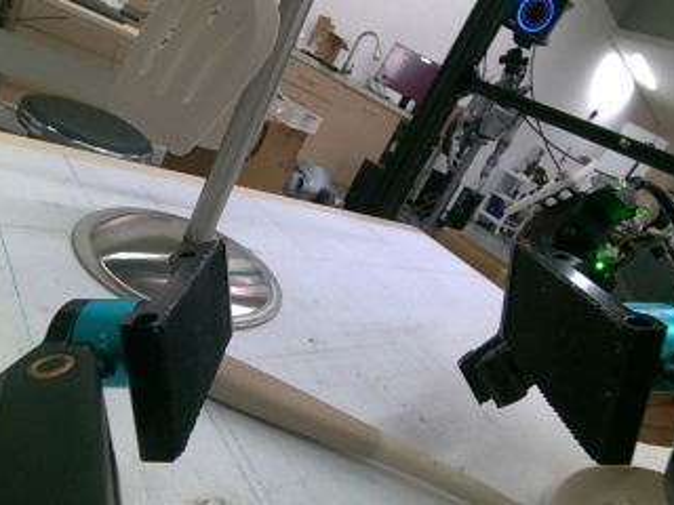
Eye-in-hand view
### The surface at <409, 152> vs the spoon handle at <321, 415>, which is nearer the lens?
a) the surface at <409, 152> b) the spoon handle at <321, 415>
b

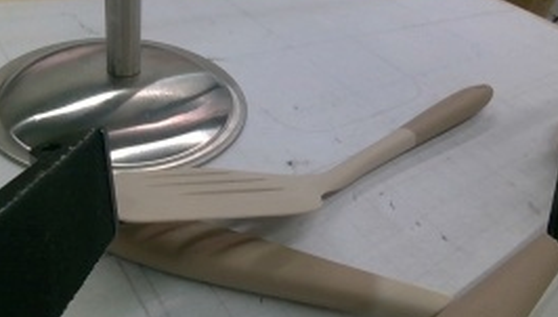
### The slotted spatula at <221, 192> vs the surface at <376, 24>, which is nearer the lens?
a) the slotted spatula at <221, 192> b) the surface at <376, 24>
a

